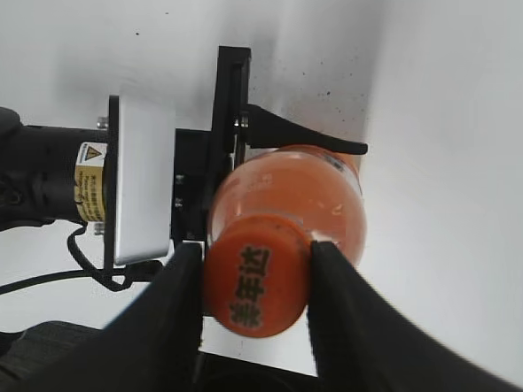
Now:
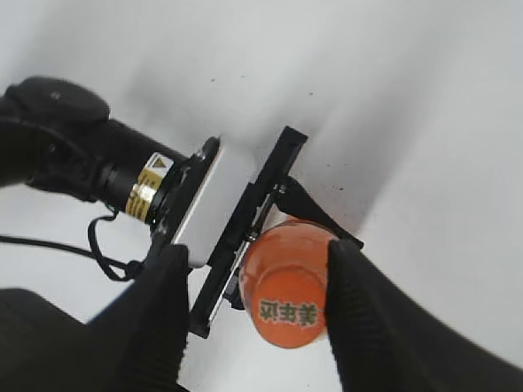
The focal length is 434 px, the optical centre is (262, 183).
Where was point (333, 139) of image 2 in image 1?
[296, 40]
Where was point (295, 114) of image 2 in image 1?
[242, 30]
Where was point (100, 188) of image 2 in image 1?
[42, 206]
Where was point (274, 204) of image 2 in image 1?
[246, 144]
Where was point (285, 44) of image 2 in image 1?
out of view
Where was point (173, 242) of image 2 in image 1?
[116, 243]
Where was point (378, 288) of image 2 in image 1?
on the gripper
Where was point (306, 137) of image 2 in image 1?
[248, 50]
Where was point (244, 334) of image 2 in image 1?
hidden
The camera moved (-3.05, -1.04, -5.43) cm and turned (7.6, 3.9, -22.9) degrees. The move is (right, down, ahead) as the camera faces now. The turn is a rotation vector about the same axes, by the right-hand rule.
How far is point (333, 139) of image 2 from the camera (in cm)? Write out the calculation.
Same point in image 1: (296, 40)
Lens distortion: small
With the camera's turn undone = (296, 40) rotated by (-7.6, -3.9, 22.9) degrees = (306, 118)
Parallax in x = 306 − 333 = -27 px
Pixels from centre = 306 − 262 = 44 px
Depth = (focal length × move right − pixels from centre × move ahead) ÷ parallax = (434 × (-3.05) − 44 × (-5.43)) ÷ (-27) = (-1323.7 − (-238.92)) ÷ (-27) = -1084.78 ÷ (-27) = 40.2 cm
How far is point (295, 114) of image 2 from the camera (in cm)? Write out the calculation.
Same point in image 1: (242, 30)
Lens distortion: small
With the camera's turn undone = (242, 30) rotated by (-7.6, -3.9, 22.9) degrees = (262, 89)
Parallax in x = 262 − 295 = -33 px
Pixels from centre = 262 − 262 = 0 px
Depth = (focal length × move right − pixels from centre × move ahead) ÷ parallax = (434 × (-3.05) − 0 × (-5.43)) ÷ (-33) = (-1323.7 − 0) ÷ (-33) = -1323.7 ÷ (-33) = 40.1 cm
